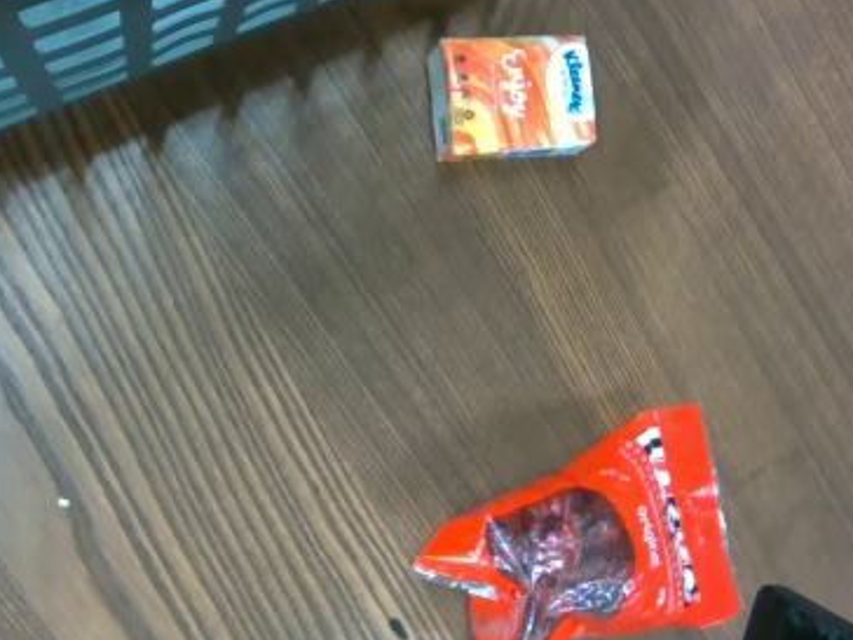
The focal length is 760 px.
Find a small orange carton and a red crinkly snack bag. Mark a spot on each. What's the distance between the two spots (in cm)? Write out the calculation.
Small orange carton: at (512, 80), depth ≈ 35.0 cm
Red crinkly snack bag: at (589, 556), depth ≈ 34.3 cm
Difference across the image ≈ 22.0 cm
Depth difference = 35.0 − 34.3 = 0.7 cm
Straight-line distance = √(difference across the image² + depth difference²) = √(22.0² + 0.7²) = 22.0 cm
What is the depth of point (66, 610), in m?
0.337
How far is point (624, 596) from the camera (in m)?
0.349
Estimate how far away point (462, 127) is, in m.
0.347
